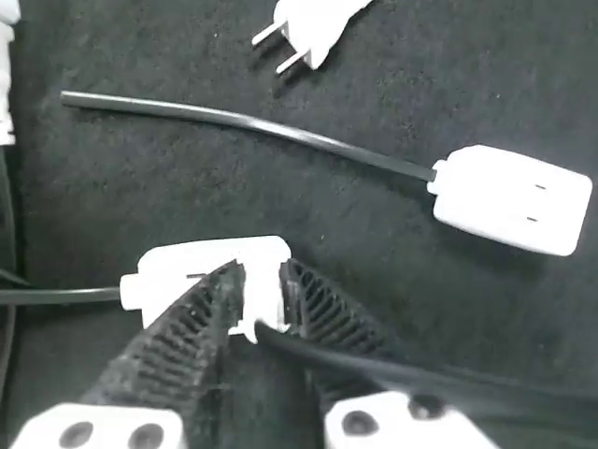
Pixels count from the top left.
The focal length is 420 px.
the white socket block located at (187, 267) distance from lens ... 13.5 centimetres.
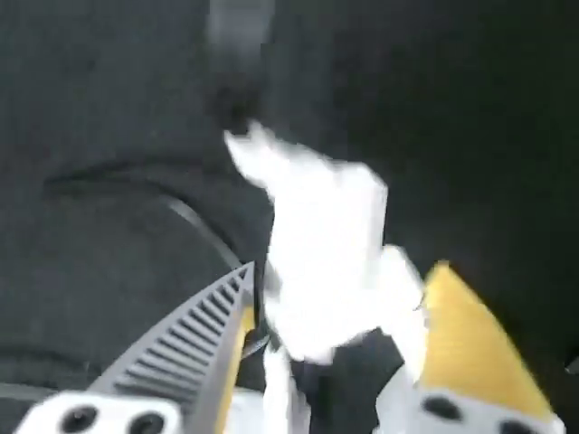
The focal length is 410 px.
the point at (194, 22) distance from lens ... 13.6 centimetres.
